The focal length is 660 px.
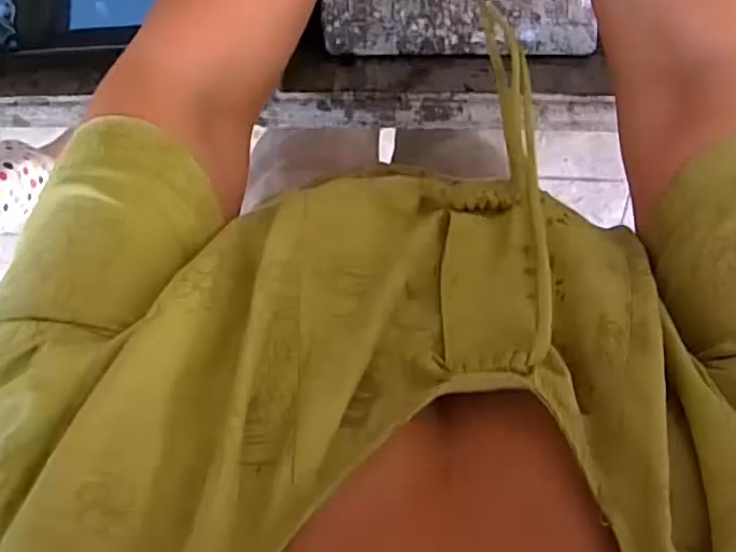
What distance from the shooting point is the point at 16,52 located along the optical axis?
0.55 meters

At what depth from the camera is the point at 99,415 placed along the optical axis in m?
0.18

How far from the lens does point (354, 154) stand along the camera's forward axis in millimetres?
723

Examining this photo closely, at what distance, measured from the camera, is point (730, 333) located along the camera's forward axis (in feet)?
0.76

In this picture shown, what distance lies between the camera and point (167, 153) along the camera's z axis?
0.844ft

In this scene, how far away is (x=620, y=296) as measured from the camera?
24.9cm

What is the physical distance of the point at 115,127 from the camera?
257 mm

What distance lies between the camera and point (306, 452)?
0.20 meters
